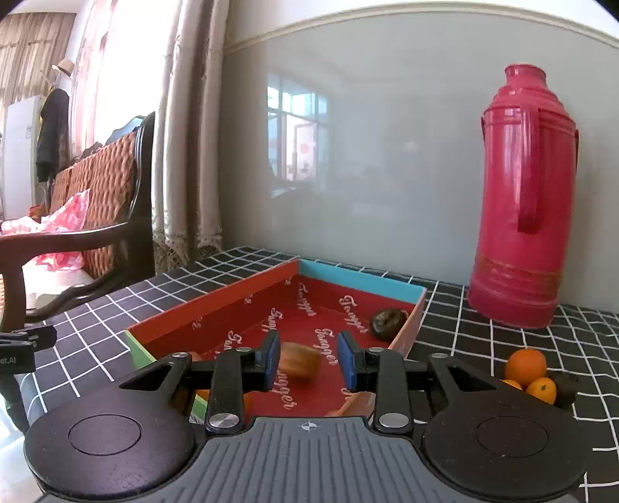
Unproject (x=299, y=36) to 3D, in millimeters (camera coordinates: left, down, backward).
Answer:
(25, -529, -507)

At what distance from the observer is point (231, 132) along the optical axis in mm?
662

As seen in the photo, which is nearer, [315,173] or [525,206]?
[525,206]

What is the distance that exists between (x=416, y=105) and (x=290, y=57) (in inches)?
12.43

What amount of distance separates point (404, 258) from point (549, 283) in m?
0.278

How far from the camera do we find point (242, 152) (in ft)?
2.158

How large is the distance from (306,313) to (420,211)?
0.957 feet

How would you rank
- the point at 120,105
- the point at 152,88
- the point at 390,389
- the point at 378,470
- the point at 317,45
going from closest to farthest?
1. the point at 378,470
2. the point at 390,389
3. the point at 317,45
4. the point at 152,88
5. the point at 120,105

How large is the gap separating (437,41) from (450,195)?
1.005 ft

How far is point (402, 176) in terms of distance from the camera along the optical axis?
49.0 centimetres

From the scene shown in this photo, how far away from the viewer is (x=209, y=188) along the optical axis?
629 millimetres

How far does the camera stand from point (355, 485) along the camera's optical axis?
0.127ft

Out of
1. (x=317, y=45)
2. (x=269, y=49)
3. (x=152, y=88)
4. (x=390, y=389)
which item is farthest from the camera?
(x=152, y=88)

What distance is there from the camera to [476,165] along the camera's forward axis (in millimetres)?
417

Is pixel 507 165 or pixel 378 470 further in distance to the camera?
pixel 507 165

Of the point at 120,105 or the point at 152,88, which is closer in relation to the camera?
the point at 152,88

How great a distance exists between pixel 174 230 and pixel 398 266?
0.490 m

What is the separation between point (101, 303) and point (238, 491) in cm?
42.7

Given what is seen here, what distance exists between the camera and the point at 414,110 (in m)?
0.446

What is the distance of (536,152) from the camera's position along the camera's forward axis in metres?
0.228

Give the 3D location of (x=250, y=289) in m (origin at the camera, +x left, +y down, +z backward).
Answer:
(0.065, 0.024, -0.304)

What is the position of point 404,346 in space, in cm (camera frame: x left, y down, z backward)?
(-8.1, 6.9, -23.6)

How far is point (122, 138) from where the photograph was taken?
2.393 feet
